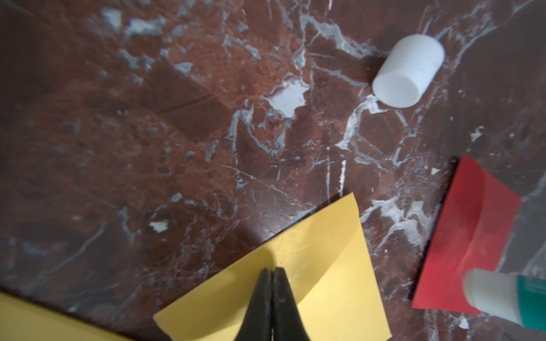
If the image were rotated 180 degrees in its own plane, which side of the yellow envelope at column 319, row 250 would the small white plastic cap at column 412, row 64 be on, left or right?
Left
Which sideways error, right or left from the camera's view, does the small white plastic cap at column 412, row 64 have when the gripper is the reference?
Right
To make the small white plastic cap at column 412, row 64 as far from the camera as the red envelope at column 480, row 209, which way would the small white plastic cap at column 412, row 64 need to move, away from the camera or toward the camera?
Away from the camera
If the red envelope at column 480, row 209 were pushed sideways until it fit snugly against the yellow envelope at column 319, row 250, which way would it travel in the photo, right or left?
Left
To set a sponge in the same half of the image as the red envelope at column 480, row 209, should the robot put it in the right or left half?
Right
